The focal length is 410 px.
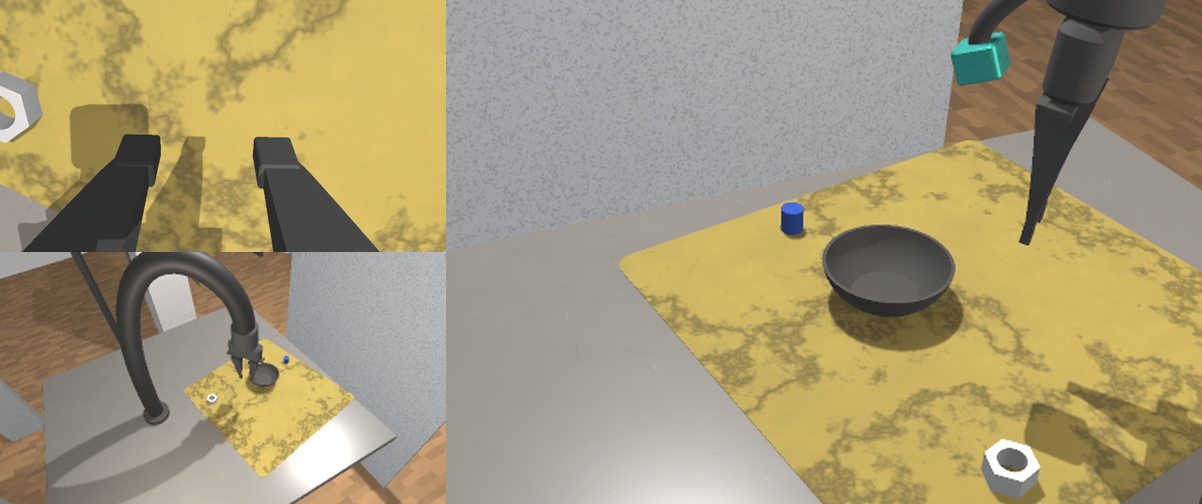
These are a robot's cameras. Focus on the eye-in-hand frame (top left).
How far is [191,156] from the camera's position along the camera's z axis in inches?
9.71

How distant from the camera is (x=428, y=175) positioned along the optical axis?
0.810 ft

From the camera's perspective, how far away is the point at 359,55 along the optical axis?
8.62 inches

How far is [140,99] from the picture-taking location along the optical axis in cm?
23.3

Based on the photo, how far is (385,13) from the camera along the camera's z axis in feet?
0.688

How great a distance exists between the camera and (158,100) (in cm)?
23.3

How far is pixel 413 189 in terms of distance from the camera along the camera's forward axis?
0.251 meters

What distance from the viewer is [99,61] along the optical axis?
22.5cm

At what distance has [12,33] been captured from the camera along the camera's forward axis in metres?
0.220
